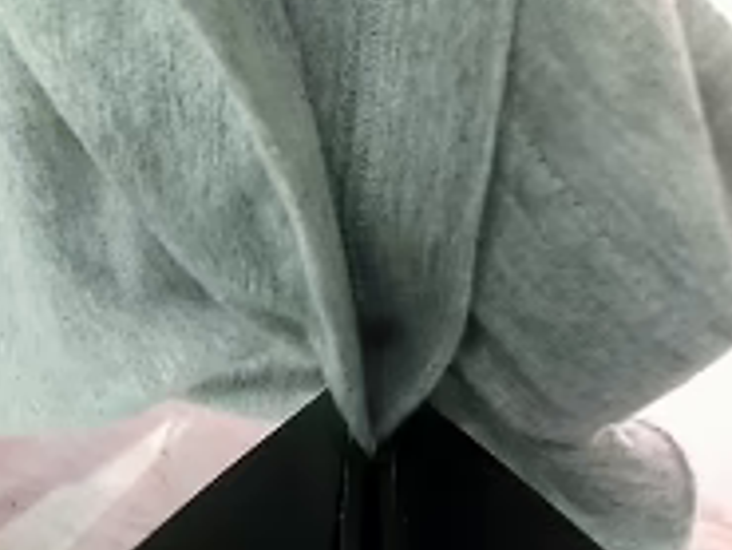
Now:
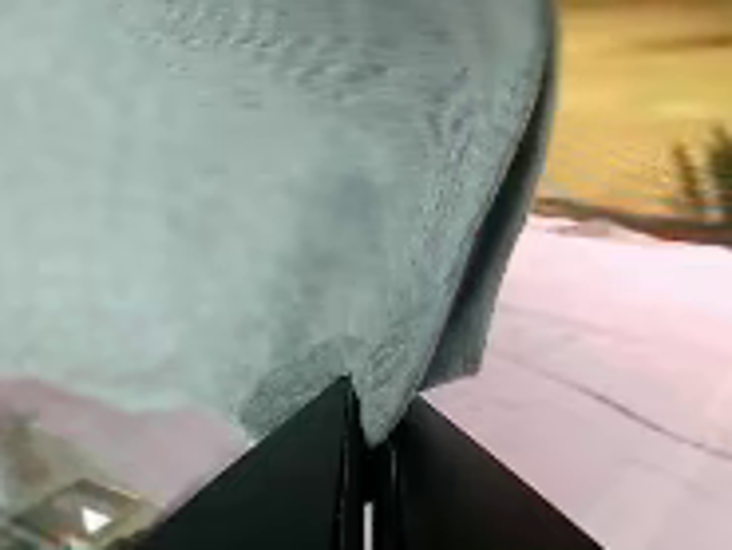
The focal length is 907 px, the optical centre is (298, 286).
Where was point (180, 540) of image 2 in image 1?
on the gripper
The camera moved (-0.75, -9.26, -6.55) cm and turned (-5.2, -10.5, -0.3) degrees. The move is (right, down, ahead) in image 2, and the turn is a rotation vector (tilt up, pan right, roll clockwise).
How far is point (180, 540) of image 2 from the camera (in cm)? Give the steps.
Same point in image 1: it moves with the camera, so can't triangulate
Depth ≈ 10.9 cm
